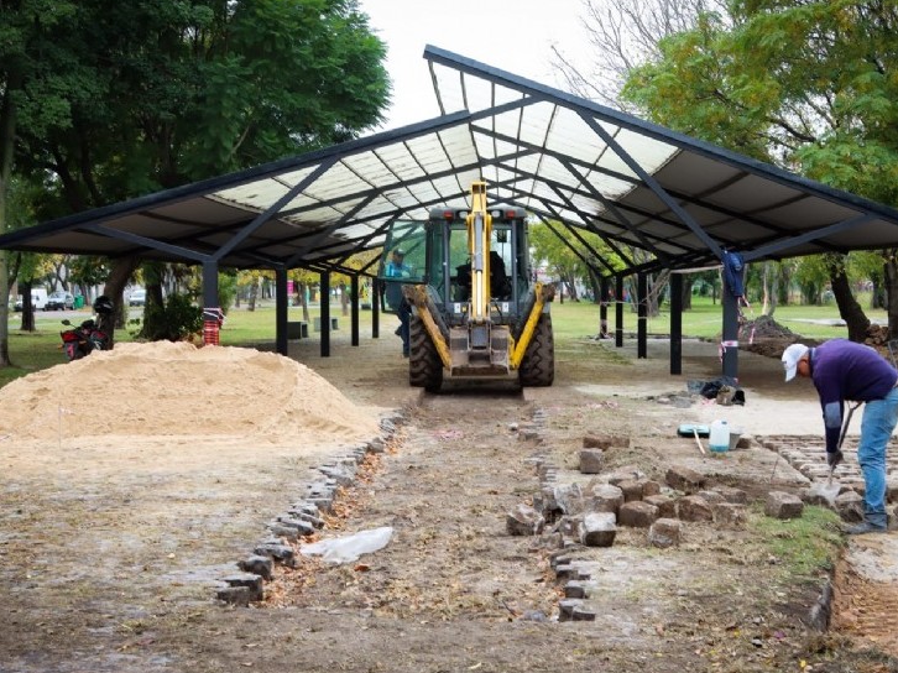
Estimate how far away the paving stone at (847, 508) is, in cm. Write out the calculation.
Endpoints: (850, 490), (850, 522)
Actual size ≈ 25.1 cm
Size in the image = 522 − 490 = 32 px
Focal length ≈ 1050 px
Distance = focal length × actual size ÷ size in the image = 1050 × 25.1 ÷ 32 = 823.6 cm
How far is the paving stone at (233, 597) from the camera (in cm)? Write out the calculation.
Endpoints: (216, 595), (251, 596)
Actual size ≈ 20.2 cm
Size in the image = √((251 − 216)² + (596 − 595)²) = 35 px
Distance = focal length × actual size ÷ size in the image = 1050 × 20.2 ÷ 35 = 606.0 cm
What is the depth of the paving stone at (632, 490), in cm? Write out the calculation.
Endpoints: (616, 485), (645, 485)
Actual size ≈ 22.3 cm
Size in the image = 645 − 616 = 29 px
Distance = focal length × actual size ÷ size in the image = 1050 × 22.3 ÷ 29 = 807.4 cm
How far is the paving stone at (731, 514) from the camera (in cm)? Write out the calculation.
Endpoints: (713, 517), (746, 517)
Actual size ≈ 24.2 cm
Size in the image = 746 − 713 = 33 px
Distance = focal length × actual size ÷ size in the image = 1050 × 24.2 ÷ 33 = 770.0 cm
